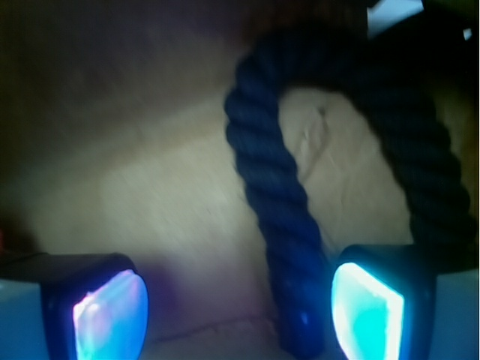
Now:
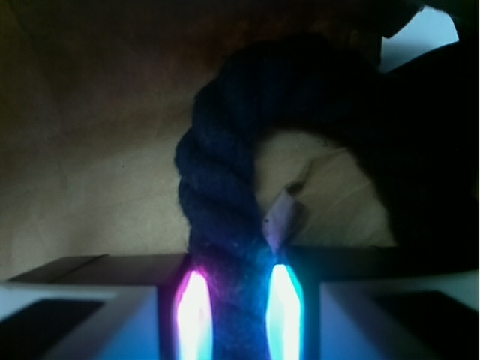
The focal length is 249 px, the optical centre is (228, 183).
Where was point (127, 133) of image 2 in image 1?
[189, 95]
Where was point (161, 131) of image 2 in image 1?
[213, 92]
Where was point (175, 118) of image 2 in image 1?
[223, 81]
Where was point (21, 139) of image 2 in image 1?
[108, 105]
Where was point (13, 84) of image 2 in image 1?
[104, 61]
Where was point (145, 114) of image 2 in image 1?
[201, 80]
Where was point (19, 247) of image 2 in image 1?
[111, 188]
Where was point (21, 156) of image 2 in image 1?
[108, 118]
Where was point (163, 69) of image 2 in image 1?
[214, 45]
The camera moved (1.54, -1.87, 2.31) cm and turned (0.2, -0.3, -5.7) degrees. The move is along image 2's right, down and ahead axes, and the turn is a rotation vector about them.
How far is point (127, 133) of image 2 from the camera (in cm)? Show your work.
Match in image 1: (189, 95)
Lens distortion: small
Without the rotation = (189, 95) rotated by (-0.2, 0.3, 5.7) degrees = (199, 93)
Shift in x = 199 − 127 = 72 px
Pixels from centre = 199 − 228 = -29 px
Depth = (focal length × move right − pixels from centre × move ahead) ÷ shift = (249 × 1.54 − (-29) × 2.31) ÷ 72 = (383.46 − (-66.99)) ÷ 72 = 450.45 ÷ 72 = 6.3 cm
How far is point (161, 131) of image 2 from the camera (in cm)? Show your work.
Match in image 1: (213, 92)
Lens distortion: small
Without the rotation = (213, 92) rotated by (-0.2, 0.3, 5.7) degrees = (223, 92)
Shift in x = 223 − 161 = 62 px
Pixels from centre = 223 − 228 = -5 px
Depth = (focal length × move right − pixels from centre × move ahead) ÷ shift = (249 × 1.54 − (-5) × 2.31) ÷ 62 = (383.46 − (-11.55)) ÷ 62 = 395.01 ÷ 62 = 6.4 cm
